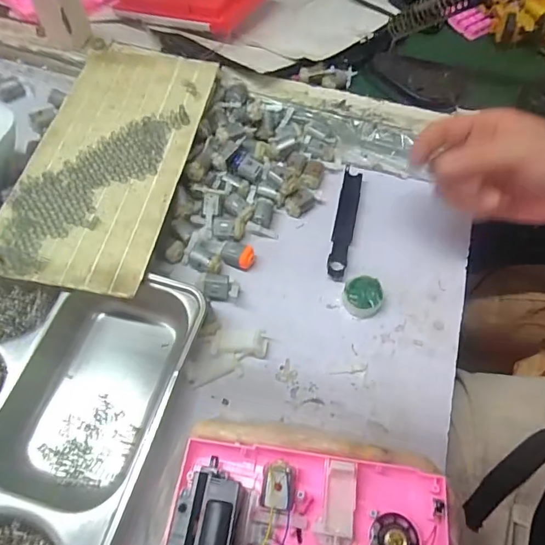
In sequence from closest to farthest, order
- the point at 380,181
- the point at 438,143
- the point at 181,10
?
the point at 438,143, the point at 380,181, the point at 181,10

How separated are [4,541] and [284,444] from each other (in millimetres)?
177

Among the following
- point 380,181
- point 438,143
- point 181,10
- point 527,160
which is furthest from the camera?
point 181,10

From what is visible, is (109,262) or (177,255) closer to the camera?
(109,262)

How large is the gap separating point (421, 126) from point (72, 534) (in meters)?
0.467

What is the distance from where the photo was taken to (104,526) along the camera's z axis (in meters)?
0.268

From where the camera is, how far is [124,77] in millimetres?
441

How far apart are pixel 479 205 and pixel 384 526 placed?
228mm

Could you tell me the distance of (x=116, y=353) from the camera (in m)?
0.349

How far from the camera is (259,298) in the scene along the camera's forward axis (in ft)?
1.236

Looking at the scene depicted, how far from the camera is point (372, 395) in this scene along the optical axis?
338 mm

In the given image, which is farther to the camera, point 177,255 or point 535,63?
point 535,63

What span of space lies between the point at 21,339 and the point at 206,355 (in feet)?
0.443

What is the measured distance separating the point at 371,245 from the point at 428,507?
8.70 inches

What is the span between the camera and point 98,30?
559 mm

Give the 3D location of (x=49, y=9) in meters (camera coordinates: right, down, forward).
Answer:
(-0.239, -0.282, 0.465)

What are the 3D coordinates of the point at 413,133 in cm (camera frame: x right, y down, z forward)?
(14.8, -14.6, 45.7)

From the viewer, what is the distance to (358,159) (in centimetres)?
45.9

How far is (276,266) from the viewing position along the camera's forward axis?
393mm

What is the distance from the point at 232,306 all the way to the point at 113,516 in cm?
17.1

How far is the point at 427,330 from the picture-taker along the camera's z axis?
14.34 inches

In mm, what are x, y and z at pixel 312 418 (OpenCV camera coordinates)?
(30, 110, 326)

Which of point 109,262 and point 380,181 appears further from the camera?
point 380,181
